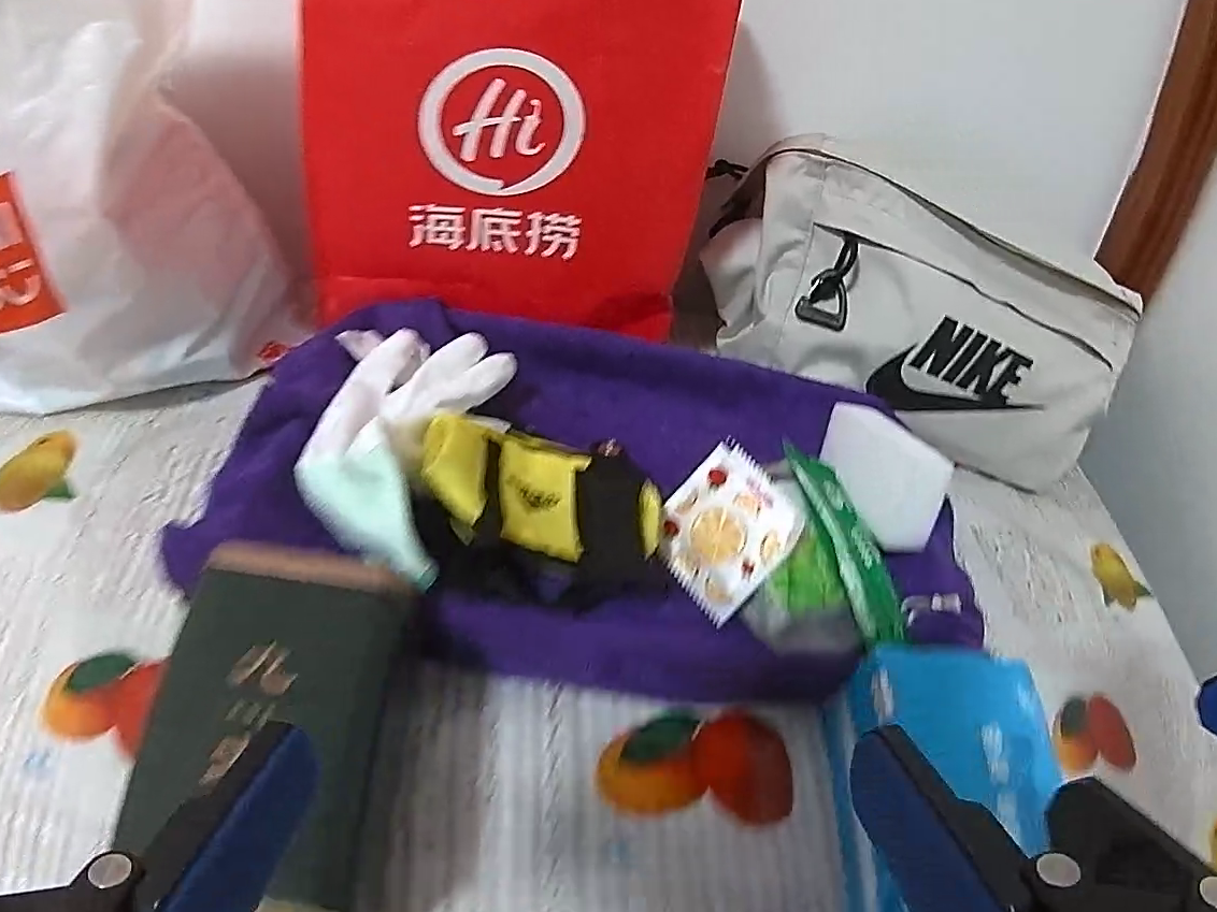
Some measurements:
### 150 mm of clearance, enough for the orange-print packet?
Yes

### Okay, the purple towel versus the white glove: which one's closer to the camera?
white glove

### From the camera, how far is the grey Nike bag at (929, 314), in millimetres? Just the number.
361

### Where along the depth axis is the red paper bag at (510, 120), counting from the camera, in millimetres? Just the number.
291

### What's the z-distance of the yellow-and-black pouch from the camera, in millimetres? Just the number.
293

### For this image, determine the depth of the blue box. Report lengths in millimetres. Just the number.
216

